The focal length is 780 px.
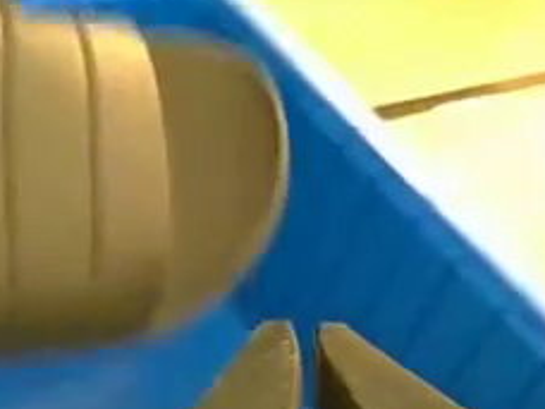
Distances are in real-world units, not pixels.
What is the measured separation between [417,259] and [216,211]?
0.655ft

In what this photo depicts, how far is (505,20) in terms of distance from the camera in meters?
3.257

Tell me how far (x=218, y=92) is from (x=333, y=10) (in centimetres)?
279.3

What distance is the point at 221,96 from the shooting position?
0.246 meters

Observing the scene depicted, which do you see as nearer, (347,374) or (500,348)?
(347,374)

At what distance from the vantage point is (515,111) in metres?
2.743

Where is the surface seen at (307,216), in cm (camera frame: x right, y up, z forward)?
(2.1, -0.7, 47.7)

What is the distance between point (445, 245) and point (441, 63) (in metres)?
2.583

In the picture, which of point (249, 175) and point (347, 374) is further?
point (249, 175)

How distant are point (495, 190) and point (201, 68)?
7.372 feet

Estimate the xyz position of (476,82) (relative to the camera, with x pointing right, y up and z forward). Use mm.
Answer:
(728, 435, 2829)

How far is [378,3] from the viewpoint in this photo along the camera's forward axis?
3.082 m

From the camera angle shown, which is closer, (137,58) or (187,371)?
(137,58)

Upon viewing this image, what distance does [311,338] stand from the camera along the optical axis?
0.098 m

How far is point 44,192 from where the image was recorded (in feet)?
0.623

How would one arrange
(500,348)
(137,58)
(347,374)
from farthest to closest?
(500,348), (137,58), (347,374)

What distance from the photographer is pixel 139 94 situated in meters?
0.207

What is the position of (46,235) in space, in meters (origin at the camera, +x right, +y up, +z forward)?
(-0.055, -0.008, 0.190)

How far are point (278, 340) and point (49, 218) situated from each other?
10.9 centimetres

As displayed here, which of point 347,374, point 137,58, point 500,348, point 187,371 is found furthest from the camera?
point 187,371

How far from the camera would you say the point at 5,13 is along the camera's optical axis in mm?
196

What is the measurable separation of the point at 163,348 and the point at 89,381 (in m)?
0.058

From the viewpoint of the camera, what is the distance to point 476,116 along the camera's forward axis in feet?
8.758
